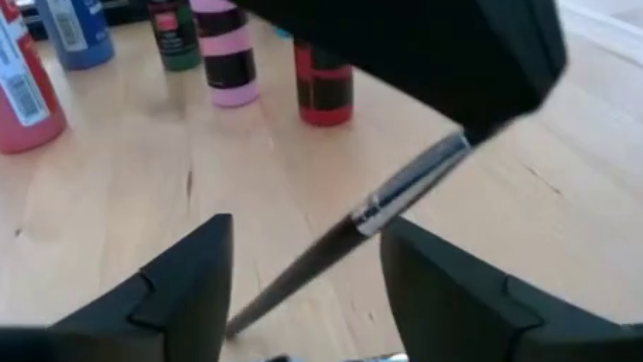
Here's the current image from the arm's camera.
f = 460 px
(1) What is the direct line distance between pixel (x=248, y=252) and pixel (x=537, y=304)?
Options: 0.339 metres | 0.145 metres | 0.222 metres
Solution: 0.145 metres
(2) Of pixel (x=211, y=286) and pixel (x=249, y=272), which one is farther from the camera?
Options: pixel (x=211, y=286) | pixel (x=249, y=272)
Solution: pixel (x=249, y=272)
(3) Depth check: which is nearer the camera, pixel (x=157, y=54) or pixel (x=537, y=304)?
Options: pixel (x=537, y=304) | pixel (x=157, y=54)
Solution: pixel (x=537, y=304)
